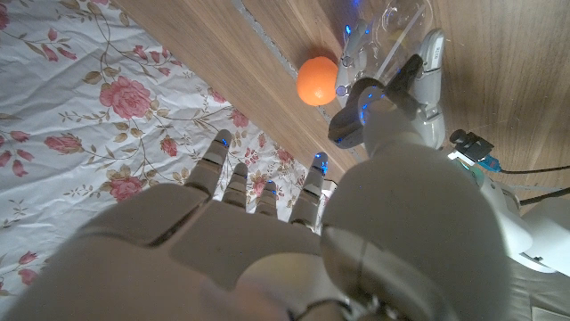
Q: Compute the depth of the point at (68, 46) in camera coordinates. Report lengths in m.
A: Approx. 0.357 meters.
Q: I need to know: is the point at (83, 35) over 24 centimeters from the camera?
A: Yes.
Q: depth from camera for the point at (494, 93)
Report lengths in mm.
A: Approx. 294 millimeters.
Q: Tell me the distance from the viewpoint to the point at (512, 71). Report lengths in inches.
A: Approx. 10.3 inches.
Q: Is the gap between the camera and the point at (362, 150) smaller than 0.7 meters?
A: Yes.
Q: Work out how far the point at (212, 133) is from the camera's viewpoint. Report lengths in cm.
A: Approx. 54.0 centimeters.
